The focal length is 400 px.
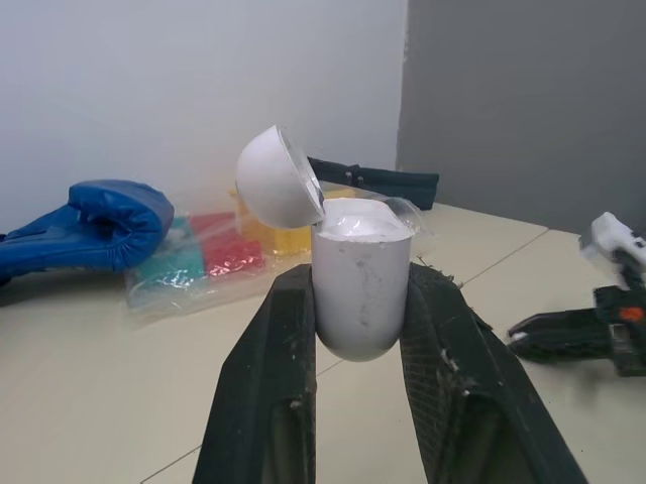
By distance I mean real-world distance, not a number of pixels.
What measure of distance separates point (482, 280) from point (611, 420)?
8.34 inches

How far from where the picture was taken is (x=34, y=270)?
0.417m

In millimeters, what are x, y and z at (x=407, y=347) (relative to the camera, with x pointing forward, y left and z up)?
(80, -17, -21)

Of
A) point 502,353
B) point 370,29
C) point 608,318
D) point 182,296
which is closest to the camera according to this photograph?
point 502,353

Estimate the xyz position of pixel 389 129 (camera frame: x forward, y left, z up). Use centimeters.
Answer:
(92.6, -15.4, 26.6)

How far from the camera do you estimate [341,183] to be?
26.92 inches

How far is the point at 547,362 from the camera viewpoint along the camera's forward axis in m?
0.300

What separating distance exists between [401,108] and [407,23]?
0.175m

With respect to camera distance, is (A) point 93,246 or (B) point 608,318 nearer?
(B) point 608,318

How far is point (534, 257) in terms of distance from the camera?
51.9cm

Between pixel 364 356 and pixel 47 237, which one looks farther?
pixel 47 237

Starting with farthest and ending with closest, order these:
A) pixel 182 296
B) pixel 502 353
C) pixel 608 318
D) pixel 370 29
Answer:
pixel 370 29
pixel 182 296
pixel 608 318
pixel 502 353

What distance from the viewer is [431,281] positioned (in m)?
0.080

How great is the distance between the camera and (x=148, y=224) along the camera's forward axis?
1.393 ft

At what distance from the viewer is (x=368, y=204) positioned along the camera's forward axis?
0.278ft

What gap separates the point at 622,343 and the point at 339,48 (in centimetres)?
71.7

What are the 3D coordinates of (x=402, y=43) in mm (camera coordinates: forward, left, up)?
(895, -180, 456)

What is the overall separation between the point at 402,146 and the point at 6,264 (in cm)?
77.2

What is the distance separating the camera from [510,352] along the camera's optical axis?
65 mm

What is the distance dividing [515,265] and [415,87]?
531mm

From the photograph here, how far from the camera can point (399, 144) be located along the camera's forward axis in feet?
3.037

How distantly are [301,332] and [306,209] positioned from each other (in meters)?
0.024

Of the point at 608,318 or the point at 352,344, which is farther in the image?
the point at 608,318
